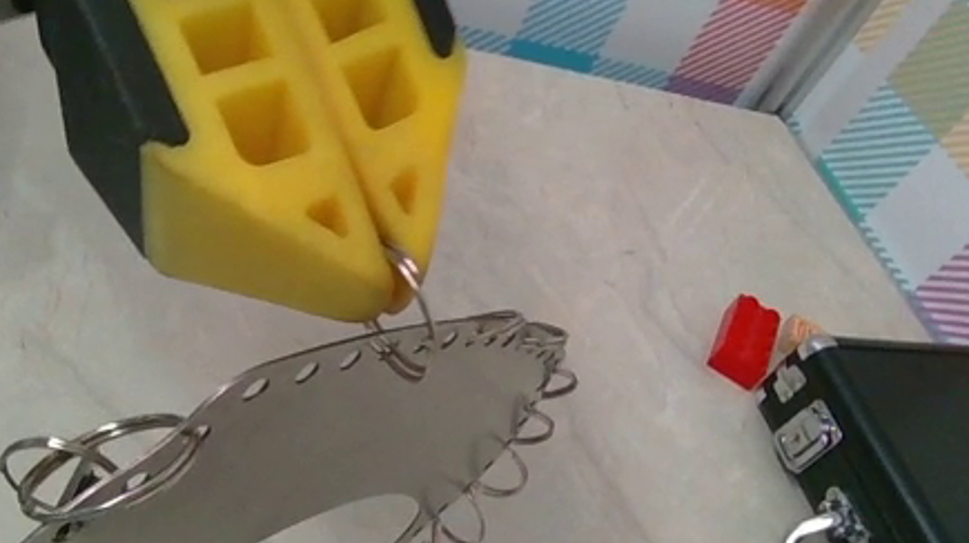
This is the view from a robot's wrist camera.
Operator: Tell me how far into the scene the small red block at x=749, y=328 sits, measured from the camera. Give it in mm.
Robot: 559 millimeters
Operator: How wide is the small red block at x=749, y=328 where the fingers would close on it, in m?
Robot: 0.035 meters
